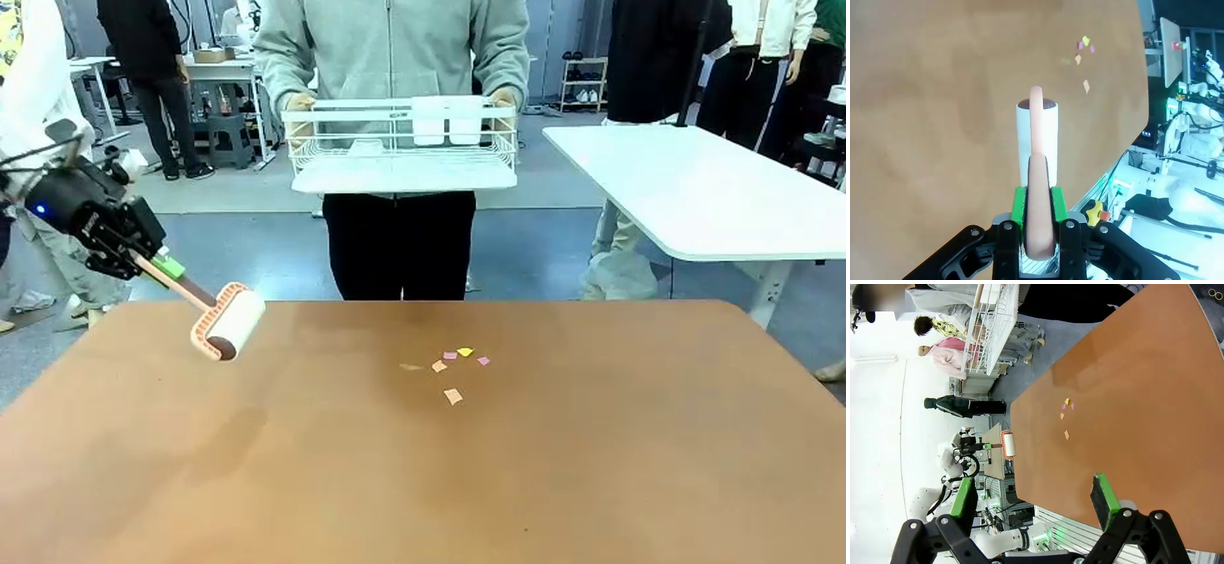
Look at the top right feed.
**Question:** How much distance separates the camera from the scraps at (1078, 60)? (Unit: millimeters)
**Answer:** approximately 468 mm

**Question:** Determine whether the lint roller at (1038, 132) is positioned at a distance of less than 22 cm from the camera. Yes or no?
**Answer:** yes

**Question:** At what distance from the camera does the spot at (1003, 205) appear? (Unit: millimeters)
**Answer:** approximately 380 mm

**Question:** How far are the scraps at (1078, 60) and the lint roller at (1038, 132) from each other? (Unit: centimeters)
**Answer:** approximately 37.2 cm

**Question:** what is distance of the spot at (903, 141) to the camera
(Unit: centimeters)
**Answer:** approximately 23.8 cm

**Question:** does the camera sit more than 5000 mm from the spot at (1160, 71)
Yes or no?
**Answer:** no

